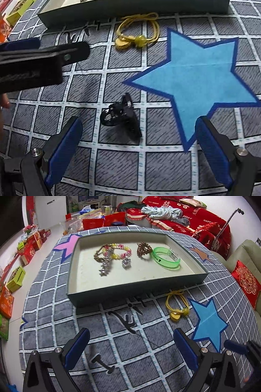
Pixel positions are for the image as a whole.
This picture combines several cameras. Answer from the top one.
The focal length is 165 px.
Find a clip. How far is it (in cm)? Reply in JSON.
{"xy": [121, 117], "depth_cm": 13.0}
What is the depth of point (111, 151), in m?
0.13
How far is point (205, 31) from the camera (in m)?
0.18
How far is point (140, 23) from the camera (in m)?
0.20
